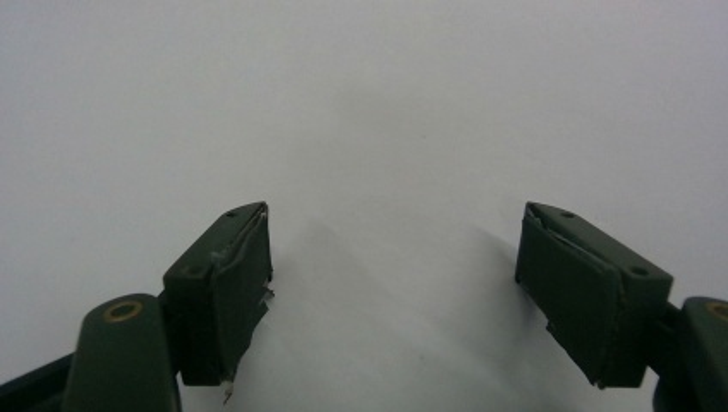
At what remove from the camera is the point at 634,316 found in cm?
6.0

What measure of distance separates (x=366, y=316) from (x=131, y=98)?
0.120 meters

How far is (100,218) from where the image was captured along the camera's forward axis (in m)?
0.114

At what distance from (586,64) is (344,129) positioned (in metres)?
0.102

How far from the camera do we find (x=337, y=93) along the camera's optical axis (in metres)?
0.139

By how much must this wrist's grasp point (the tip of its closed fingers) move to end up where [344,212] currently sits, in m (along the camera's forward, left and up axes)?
(0.002, 0.015, 0.007)

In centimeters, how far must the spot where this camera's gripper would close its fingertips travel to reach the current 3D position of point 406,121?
4.4

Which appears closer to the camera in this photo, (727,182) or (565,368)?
(565,368)

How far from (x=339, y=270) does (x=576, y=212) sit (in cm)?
7.5

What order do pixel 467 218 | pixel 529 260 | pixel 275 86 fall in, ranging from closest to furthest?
pixel 529 260
pixel 467 218
pixel 275 86

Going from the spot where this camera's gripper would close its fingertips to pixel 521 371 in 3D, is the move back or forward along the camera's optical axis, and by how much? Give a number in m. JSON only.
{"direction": "back", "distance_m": 0.020}

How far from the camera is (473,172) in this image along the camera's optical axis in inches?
4.78

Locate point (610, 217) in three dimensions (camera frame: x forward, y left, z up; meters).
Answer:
(0.114, -0.076, -0.003)

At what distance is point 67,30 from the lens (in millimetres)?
161

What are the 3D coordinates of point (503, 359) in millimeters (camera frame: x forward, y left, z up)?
(94, -36, -39)

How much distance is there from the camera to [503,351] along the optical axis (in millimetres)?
95

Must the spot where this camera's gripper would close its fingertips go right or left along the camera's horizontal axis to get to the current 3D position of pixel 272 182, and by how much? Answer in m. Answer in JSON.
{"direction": "left", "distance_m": 0.038}

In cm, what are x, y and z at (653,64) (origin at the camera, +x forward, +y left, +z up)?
(14.8, -11.7, 5.7)

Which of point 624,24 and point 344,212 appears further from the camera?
point 624,24

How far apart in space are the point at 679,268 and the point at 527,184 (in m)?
0.047

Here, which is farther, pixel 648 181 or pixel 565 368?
pixel 648 181

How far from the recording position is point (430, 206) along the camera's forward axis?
115mm

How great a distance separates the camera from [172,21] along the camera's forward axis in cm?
16.3

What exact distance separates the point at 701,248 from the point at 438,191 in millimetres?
78

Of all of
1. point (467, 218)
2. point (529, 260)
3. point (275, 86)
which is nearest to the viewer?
point (529, 260)

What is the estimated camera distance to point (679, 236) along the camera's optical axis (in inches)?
4.35

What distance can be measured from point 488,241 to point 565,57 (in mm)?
93
